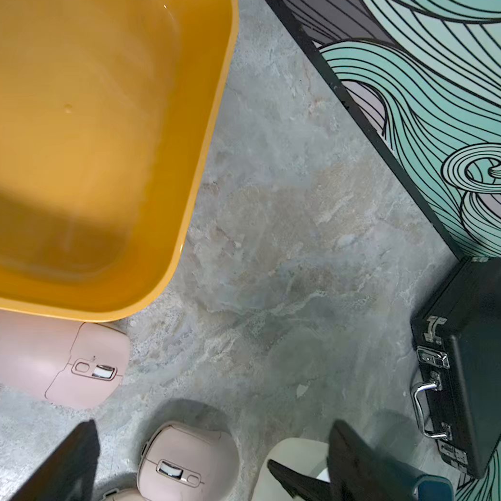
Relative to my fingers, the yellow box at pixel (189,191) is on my left.
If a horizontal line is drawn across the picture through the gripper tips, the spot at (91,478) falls below it.
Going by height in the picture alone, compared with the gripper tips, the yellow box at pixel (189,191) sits higher.
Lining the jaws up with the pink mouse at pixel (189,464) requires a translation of 1.8 centimetres to the left and 17.8 centimetres down.
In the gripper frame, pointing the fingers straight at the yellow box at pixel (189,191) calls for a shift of 1.5 centimetres to the left and 2.3 centimetres up.
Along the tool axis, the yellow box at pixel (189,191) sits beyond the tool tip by 14.5 centimetres.
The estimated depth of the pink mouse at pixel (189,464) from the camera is 26.4 centimetres.
